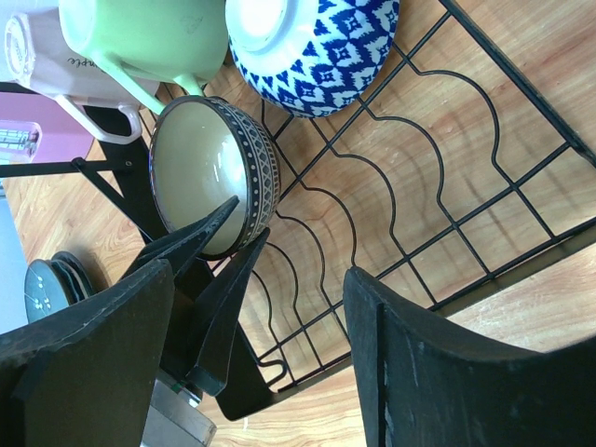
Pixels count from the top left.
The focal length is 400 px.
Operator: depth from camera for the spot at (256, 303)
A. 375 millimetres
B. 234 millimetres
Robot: A
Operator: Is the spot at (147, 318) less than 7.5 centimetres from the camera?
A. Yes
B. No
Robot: B
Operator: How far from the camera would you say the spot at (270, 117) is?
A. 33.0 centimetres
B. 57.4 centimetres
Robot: A
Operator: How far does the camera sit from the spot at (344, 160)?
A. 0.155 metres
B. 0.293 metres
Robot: B
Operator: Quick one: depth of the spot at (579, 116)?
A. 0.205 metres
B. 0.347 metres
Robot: A
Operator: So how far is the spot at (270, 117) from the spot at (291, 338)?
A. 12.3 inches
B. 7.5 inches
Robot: B
